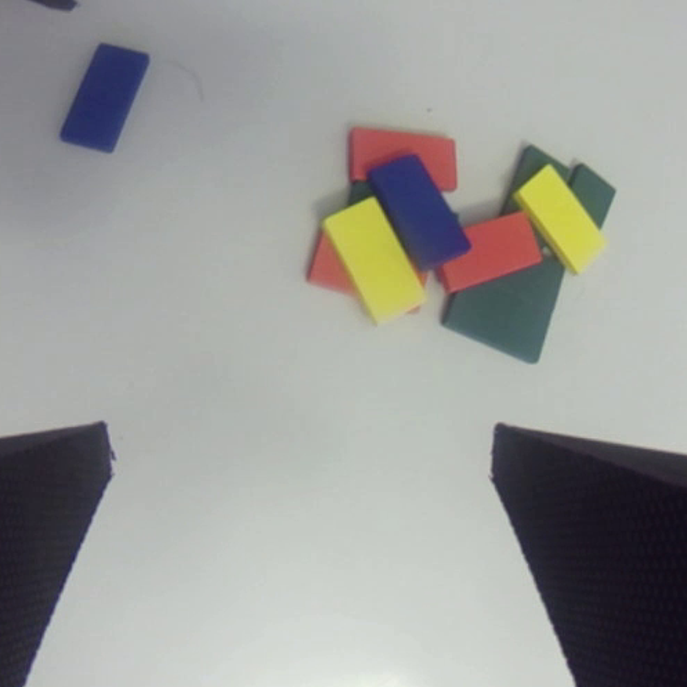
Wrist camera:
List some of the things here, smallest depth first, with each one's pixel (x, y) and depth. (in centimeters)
yellow block: [386, 284], 22.2 cm
blue block: [430, 234], 22.2 cm
blue block: [111, 83], 22.4 cm
red block: [325, 270], 22.5 cm
red block: [506, 245], 23.3 cm
dark green block: [510, 314], 23.5 cm
red block: [369, 148], 23.6 cm
yellow block: [552, 206], 23.9 cm

